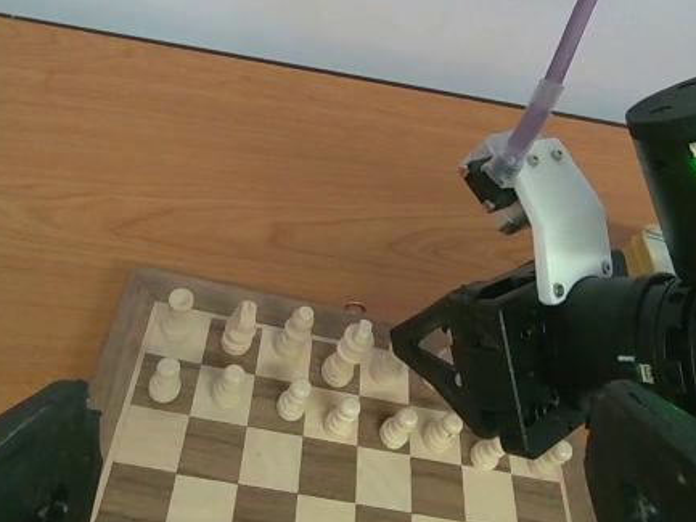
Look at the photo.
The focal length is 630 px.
Which way and how far, horizontally and vertically, to line the fingers up with the square checked wooden chessboard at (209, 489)? No need to be exact.
left 6 centimetres, down 19 centimetres

How far into the scene is the square checked wooden chessboard, counting from the camera? No need to be exact.
30 centimetres

